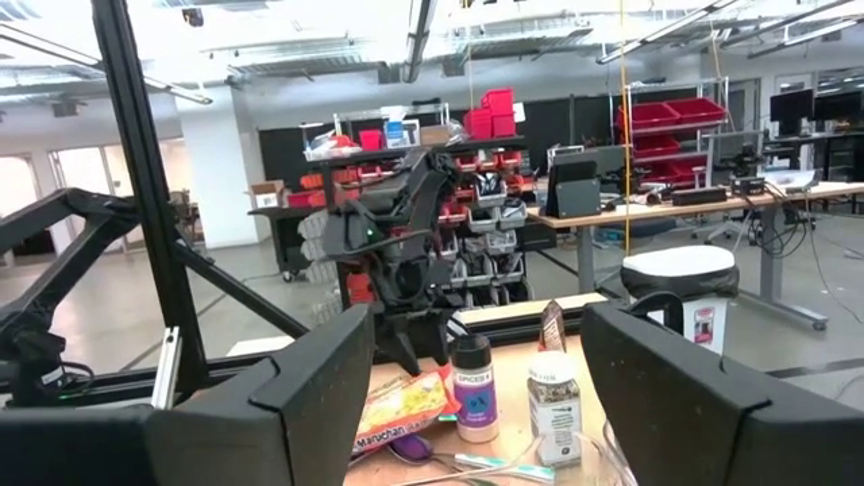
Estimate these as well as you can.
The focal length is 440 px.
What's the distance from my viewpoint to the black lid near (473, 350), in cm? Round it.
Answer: 47cm
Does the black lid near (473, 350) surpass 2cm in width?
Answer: Yes
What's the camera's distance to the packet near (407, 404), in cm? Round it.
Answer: 50cm
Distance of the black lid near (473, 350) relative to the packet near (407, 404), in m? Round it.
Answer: 0.11m
